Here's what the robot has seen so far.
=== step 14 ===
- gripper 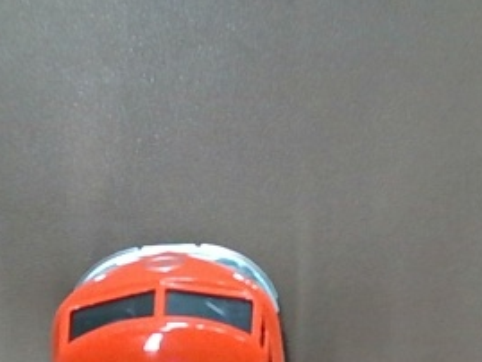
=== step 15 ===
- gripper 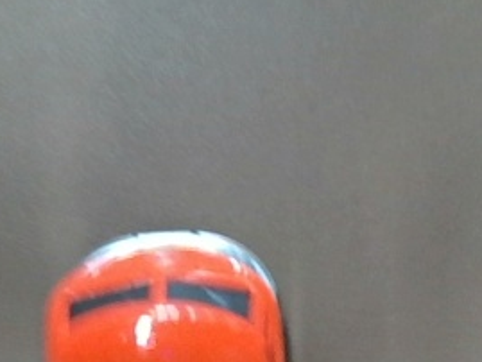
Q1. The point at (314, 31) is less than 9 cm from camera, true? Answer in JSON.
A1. {"result": false}

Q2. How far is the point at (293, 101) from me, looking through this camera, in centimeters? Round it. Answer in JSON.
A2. {"result_cm": 17}

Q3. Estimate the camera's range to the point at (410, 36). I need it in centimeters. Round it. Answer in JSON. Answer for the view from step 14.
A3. {"result_cm": 18}

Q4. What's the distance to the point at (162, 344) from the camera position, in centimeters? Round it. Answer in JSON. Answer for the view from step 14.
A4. {"result_cm": 13}

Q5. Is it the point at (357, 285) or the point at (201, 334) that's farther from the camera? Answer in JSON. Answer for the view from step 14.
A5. {"result": "point at (357, 285)"}

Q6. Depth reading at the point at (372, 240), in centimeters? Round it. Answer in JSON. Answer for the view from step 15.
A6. {"result_cm": 17}

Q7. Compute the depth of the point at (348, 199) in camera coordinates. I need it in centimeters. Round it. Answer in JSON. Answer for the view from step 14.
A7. {"result_cm": 18}

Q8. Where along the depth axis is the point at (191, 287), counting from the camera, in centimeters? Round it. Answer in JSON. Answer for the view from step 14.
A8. {"result_cm": 14}

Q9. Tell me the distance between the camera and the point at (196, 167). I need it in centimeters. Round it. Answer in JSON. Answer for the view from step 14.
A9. {"result_cm": 17}

